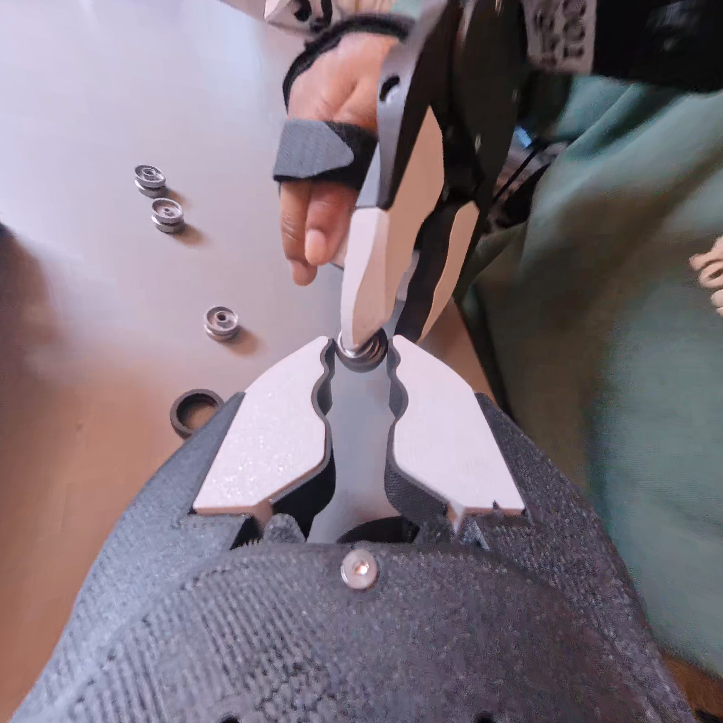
Depth to the point at (256, 405), please. Answer: The camera sees the point at (256, 405) at a depth of 3.5 inches.
What's the range from the camera to the point at (45, 689)? Answer: Measured from the camera, the point at (45, 689) is 1.6 inches away.
Compute the depth of the point at (74, 210) in camera coordinates. Answer: From the viewpoint of this photo, the point at (74, 210) is 6.9 inches away.
Is the point at (504, 158) more in the foreground than the point at (369, 100)? Return a boolean. Answer: False
Could you check if the point at (563, 26) is closer to the camera than 2 inches? Return a boolean. Answer: False
